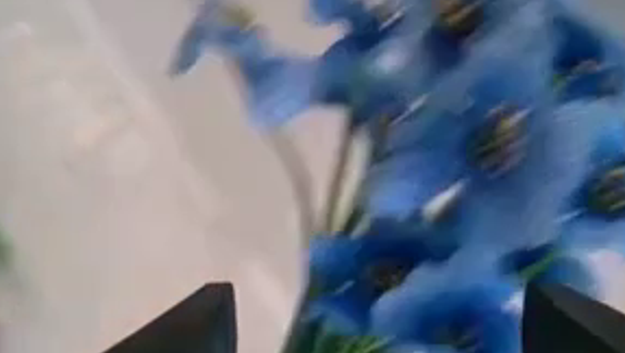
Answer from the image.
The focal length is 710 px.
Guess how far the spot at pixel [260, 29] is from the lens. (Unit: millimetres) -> 507 millimetres
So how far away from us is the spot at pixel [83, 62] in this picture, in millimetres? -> 478 millimetres
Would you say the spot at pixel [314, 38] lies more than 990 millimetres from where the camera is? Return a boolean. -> False
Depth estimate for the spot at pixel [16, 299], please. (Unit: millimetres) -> 396 millimetres
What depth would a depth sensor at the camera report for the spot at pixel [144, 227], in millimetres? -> 426 millimetres
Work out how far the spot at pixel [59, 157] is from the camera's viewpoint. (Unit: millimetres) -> 442 millimetres
